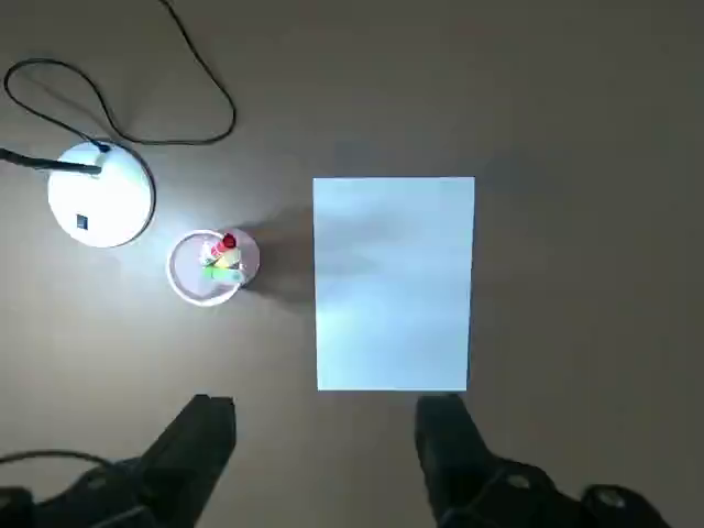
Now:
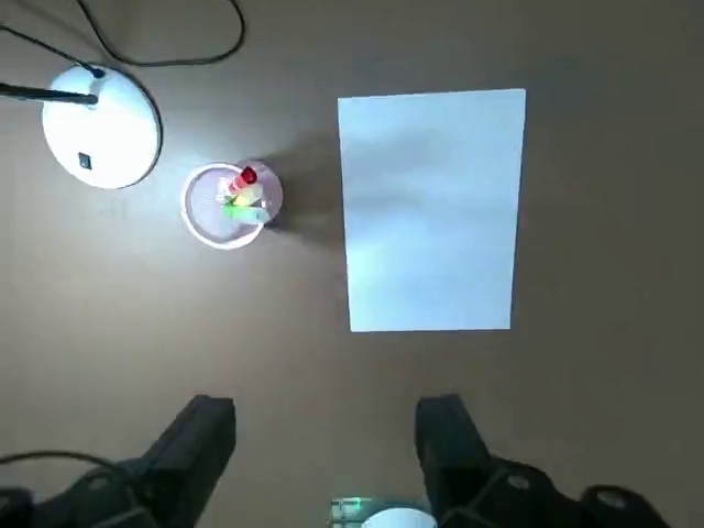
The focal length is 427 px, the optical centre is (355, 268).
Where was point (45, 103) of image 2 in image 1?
[53, 172]
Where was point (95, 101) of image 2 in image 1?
[98, 172]
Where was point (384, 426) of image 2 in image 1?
[347, 487]
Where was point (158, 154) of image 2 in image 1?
[150, 219]
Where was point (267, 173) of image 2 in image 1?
[247, 239]
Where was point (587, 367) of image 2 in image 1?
[541, 431]
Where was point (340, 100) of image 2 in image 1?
[315, 180]
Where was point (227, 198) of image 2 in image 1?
[208, 260]
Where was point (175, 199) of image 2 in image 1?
[161, 260]
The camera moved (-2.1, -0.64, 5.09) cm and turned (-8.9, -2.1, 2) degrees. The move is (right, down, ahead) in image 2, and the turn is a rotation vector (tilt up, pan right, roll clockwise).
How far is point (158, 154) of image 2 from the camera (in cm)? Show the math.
Match in image 1: (150, 219)
Lens distortion: small
Without the rotation = (150, 219) rotated by (8.9, 2.1, -2) degrees = (161, 159)
Shift in y = 159 − 154 = 5 px, too small to triangulate
Depth ≈ 52.0 cm
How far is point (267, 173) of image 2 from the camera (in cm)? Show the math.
Match in image 1: (247, 239)
Lens distortion: small
Without the rotation = (247, 239) rotated by (8.9, 2.1, -2) degrees = (259, 175)
Shift in x = 259 − 267 = -8 px, too small to triangulate
Depth ≈ 49.1 cm
